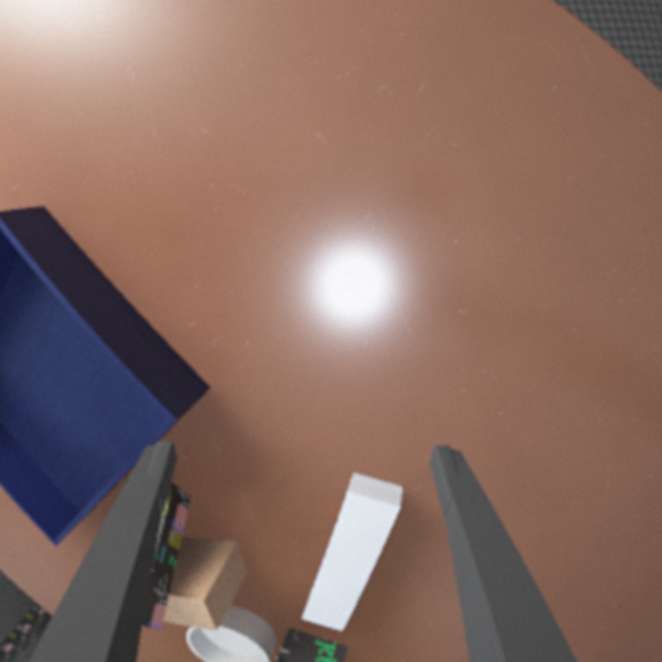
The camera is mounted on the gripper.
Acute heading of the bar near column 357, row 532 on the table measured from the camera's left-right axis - 77 deg
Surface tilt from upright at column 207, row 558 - 0 deg
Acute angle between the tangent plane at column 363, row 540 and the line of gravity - 90 deg
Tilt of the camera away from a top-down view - 20 deg
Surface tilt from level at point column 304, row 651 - 90 deg
